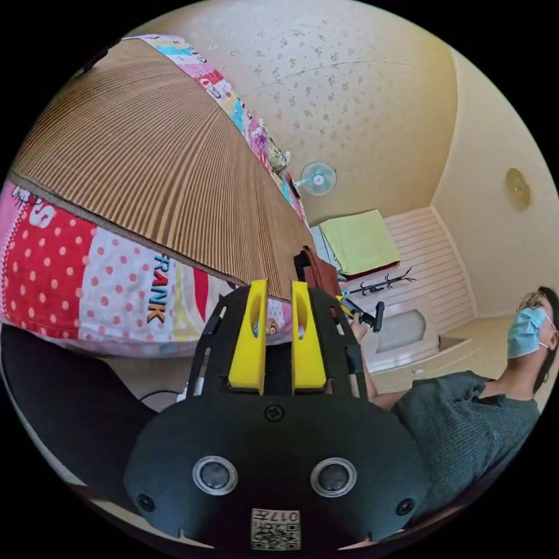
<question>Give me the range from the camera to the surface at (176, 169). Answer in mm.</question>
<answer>The surface at (176, 169) lies at roughly 208 millimetres from the camera.</answer>
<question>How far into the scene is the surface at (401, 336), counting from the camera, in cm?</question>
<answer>From the lens, the surface at (401, 336) is about 181.6 centimetres away.</answer>
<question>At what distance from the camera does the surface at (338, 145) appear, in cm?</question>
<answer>The surface at (338, 145) appears at a camera distance of 119.8 centimetres.</answer>
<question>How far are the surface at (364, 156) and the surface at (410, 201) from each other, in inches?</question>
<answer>The direct distance between the surface at (364, 156) and the surface at (410, 201) works out to 50.2 inches.</answer>
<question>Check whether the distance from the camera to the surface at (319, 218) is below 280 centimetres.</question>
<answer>yes</answer>
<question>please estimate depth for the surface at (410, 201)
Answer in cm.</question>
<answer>The surface at (410, 201) lies at roughly 189.1 centimetres from the camera.</answer>
